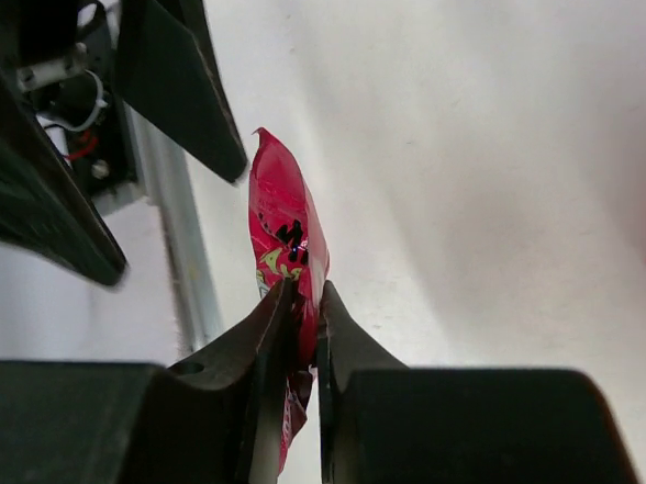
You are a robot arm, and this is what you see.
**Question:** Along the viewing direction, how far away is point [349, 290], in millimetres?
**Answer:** Close to 342 millimetres.

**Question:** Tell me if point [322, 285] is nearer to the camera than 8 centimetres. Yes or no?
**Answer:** no

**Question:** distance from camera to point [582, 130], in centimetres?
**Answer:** 29.5 centimetres.

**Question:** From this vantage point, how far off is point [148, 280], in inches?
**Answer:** I'd say 16.2 inches.

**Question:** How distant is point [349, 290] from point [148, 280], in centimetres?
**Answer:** It comes to 20.2 centimetres.

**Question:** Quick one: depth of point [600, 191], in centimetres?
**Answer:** Approximately 28.7 centimetres.

